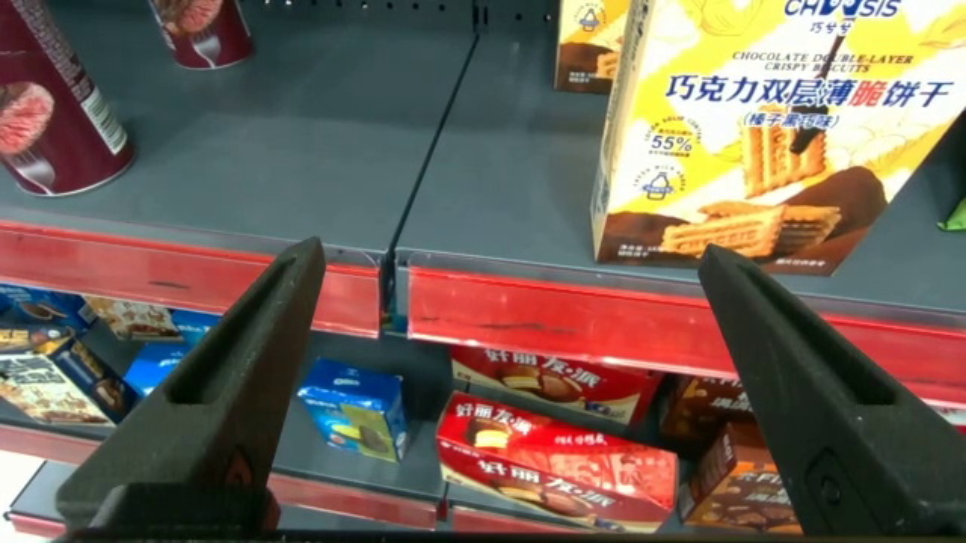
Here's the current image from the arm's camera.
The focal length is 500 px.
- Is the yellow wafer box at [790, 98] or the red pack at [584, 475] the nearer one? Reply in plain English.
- For the yellow wafer box at [790, 98] versus the red pack at [584, 475], closer to the camera is the yellow wafer box.
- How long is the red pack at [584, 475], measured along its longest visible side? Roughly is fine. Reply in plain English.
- The length of the red pack at [584, 475] is about 24 centimetres.
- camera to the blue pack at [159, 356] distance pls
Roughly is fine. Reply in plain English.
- The depth of the blue pack at [159, 356] is 55 centimetres.
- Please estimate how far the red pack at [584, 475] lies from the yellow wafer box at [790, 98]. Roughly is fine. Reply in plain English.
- A string stretched from the red pack at [584, 475] to the yellow wafer box at [790, 98] would measure 41 centimetres.
